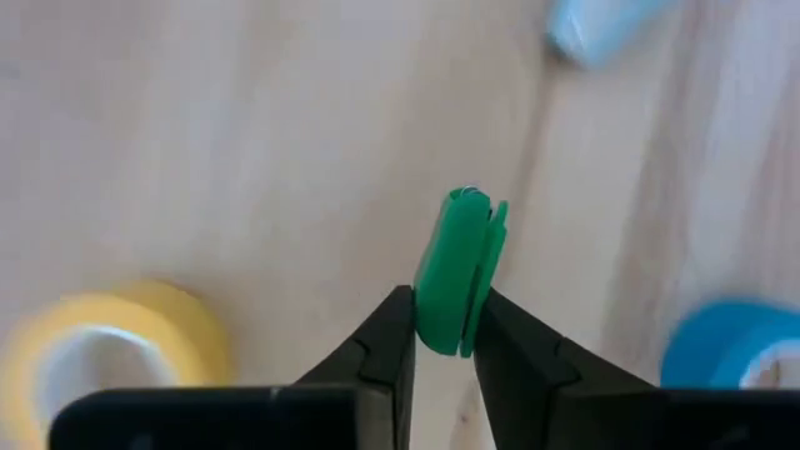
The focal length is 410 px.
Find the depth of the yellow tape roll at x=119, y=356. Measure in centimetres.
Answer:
About 12.6 centimetres
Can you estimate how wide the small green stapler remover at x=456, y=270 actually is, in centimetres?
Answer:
About 1.7 centimetres
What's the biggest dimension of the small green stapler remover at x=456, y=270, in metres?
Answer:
About 0.039 metres
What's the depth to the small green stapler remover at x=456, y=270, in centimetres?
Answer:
About 9.5 centimetres
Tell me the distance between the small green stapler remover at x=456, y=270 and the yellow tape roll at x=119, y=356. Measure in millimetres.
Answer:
About 110 millimetres
